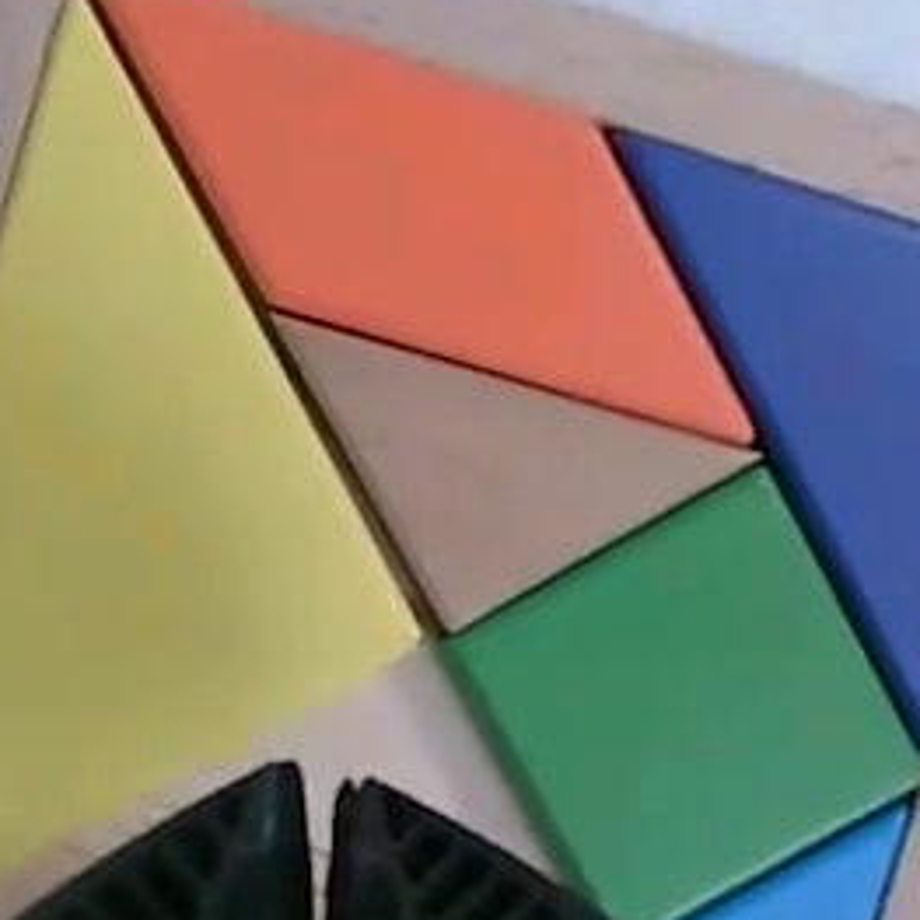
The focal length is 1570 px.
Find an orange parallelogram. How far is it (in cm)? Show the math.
Location: (414, 190)
Edges: (377, 340), (464, 78)
Span in the image = √((464 − 377)² + (340 − 78)²) = 276 px
Actual span ≈ 2.6 cm
Depth = focal length × actual span / span in the image = 1570 × 2.6 / 276 = 14.8 cm
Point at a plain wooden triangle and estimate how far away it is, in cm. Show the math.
Location: (501, 473)
Edges: (446, 622), (515, 387)
Span in the image = √((515 − 446)² + (622 − 387)²) = 245 px
Actual span ≈ 2.4 cm
Depth = focal length × actual span / span in the image = 1570 × 2.4 / 245 = 15.4 cm
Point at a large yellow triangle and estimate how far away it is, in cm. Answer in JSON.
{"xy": [120, 529], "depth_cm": 15.5}
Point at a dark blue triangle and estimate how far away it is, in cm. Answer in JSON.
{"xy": [869, 386], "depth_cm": 15.6}
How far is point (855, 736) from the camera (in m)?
0.157
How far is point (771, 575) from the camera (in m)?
0.156
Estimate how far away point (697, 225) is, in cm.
15.4
